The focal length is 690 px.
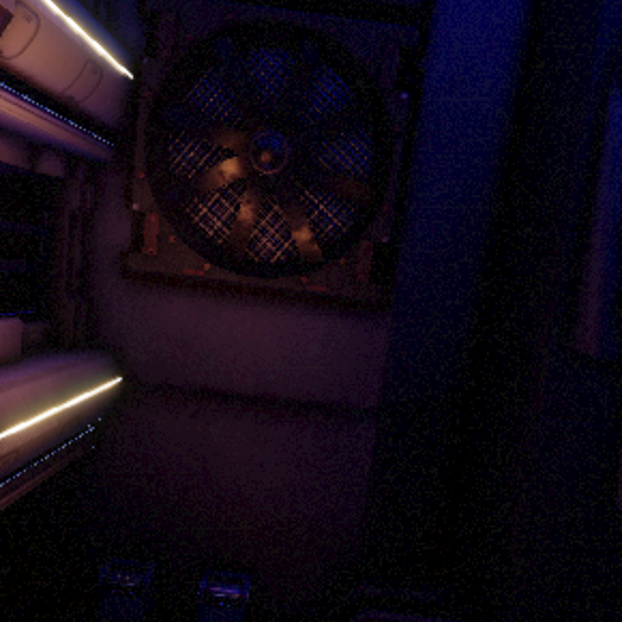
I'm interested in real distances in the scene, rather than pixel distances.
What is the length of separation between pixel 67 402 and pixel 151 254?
261 cm

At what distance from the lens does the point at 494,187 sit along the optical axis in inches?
527

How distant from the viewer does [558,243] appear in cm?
952

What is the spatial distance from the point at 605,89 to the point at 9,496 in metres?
9.32

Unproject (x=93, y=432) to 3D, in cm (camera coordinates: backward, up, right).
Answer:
(-1171, -214, -369)

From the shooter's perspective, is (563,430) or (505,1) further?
(505,1)

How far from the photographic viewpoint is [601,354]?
8280 millimetres

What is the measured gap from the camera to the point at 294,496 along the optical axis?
11.8 metres

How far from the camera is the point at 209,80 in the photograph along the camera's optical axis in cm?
1108

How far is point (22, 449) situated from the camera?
8.11 meters

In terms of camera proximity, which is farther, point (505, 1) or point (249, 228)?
point (505, 1)

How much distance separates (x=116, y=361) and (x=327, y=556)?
498 centimetres

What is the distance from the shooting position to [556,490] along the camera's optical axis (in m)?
9.09

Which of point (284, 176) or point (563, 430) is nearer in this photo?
point (563, 430)

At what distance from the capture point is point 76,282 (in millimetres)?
11459

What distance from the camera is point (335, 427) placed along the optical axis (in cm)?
1169

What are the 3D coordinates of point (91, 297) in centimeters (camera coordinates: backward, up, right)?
(-1180, 14, -365)

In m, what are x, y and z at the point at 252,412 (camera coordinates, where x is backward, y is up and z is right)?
(-11.75, -1.83, -0.99)

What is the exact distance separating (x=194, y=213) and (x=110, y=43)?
8.40 ft

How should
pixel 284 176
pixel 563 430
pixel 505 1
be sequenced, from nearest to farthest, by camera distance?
pixel 563 430 → pixel 284 176 → pixel 505 1

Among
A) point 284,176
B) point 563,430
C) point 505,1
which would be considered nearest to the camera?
point 563,430

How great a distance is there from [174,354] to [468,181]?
6098 mm

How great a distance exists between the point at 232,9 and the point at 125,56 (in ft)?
5.58
